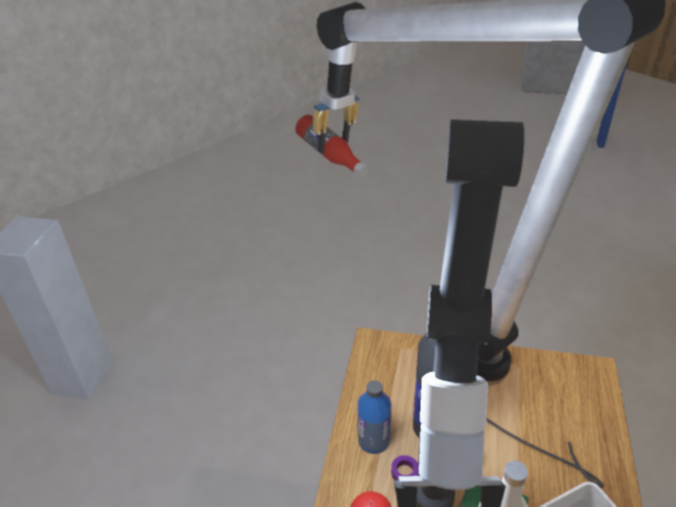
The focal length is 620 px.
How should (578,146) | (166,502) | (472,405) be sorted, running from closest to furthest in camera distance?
1. (472,405)
2. (578,146)
3. (166,502)

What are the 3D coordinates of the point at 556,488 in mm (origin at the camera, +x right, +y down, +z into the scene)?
(403, 435, 1153)

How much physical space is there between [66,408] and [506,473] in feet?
5.623

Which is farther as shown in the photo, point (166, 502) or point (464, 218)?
point (166, 502)

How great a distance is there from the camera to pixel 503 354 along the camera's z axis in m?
1.363

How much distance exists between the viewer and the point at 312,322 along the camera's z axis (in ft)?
7.810

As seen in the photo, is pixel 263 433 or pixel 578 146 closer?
pixel 578 146

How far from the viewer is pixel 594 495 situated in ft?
3.635

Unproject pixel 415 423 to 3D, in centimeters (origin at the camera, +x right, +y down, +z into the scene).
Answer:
(15.4, 33.5, 123.4)

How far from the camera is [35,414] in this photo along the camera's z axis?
2.088 m

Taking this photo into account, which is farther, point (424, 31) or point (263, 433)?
point (263, 433)

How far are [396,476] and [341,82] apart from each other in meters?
0.808

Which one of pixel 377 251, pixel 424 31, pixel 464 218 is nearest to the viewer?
pixel 464 218

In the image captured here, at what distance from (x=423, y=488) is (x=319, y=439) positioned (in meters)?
0.908

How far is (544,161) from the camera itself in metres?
0.997

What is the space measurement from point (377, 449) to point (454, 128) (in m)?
0.822

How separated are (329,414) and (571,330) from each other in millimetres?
963

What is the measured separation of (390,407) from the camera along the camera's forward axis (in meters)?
1.163

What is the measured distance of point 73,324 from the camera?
199.3 cm

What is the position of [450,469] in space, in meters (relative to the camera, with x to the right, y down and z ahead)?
(0.116, 0.223, 0.645)

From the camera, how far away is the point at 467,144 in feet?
1.795

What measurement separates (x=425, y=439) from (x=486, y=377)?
716mm

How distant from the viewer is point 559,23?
2.852 feet
